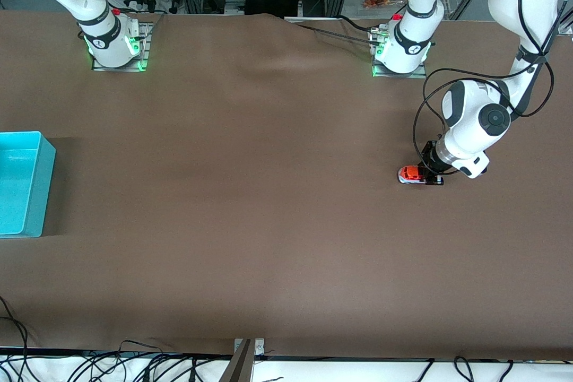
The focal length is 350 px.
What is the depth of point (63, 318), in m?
0.984
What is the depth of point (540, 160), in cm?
114.5
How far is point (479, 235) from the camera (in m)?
1.063
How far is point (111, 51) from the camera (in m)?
1.195
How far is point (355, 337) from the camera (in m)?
0.967
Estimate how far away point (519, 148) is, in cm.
115.4
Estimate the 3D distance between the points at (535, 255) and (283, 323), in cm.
79.0
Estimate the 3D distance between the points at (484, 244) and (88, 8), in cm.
138.6
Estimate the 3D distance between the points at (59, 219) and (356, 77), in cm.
110.0
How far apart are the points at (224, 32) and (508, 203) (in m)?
1.127
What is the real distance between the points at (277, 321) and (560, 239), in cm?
90.3
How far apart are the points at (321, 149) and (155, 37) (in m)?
0.753
